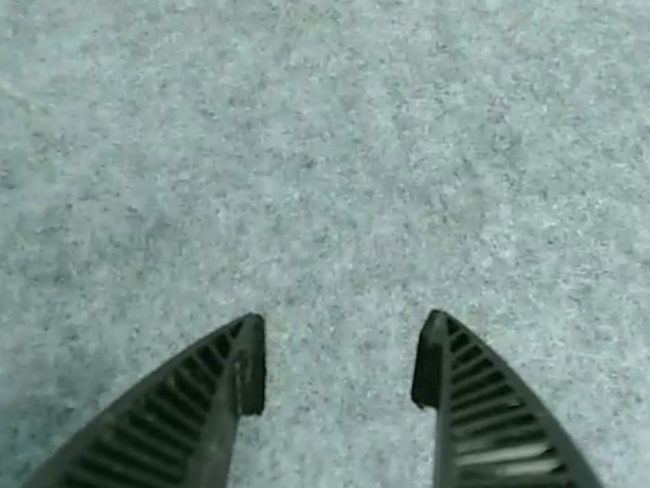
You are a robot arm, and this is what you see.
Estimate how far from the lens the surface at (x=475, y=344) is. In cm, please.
About 11.5 centimetres
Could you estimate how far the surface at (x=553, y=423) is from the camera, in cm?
About 9.4 centimetres
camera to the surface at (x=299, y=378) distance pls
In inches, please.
About 6.6 inches
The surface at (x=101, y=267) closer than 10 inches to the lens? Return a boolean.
True
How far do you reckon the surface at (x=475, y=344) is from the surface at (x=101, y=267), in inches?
About 4.2 inches
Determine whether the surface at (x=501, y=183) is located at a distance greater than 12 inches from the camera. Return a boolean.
False
